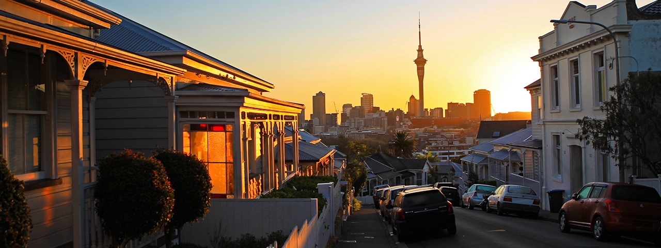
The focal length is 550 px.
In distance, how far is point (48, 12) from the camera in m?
9.23

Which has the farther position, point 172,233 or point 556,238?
point 556,238

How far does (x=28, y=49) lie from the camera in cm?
784

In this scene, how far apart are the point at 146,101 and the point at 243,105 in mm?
2376

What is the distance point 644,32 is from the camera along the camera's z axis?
19.8 meters

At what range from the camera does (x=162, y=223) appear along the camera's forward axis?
809 cm

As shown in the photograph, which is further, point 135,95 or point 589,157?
point 589,157

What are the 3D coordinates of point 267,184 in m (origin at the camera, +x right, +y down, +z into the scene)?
(-1.85, 1.76, 16.06)

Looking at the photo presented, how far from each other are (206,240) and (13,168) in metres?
4.32

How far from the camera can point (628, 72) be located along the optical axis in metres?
18.6

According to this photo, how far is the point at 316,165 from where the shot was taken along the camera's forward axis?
945 inches

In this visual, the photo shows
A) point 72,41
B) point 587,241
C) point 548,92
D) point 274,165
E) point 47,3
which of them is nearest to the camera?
point 72,41

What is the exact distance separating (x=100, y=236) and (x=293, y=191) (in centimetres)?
711

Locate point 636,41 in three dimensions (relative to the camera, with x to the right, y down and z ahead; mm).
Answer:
(11055, -2976, 19875)

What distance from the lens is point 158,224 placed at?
315 inches

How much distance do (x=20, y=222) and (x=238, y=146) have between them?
7040mm

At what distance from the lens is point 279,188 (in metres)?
17.0

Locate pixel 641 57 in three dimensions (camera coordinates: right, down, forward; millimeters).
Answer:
(11224, -2394, 19844)

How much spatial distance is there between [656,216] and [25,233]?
13.2 meters

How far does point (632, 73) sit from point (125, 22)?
1533 centimetres

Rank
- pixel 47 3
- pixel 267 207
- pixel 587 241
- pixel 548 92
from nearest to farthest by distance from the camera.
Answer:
pixel 47 3 → pixel 267 207 → pixel 587 241 → pixel 548 92

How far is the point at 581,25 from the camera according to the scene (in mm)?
23234

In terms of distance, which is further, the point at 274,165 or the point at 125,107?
the point at 274,165
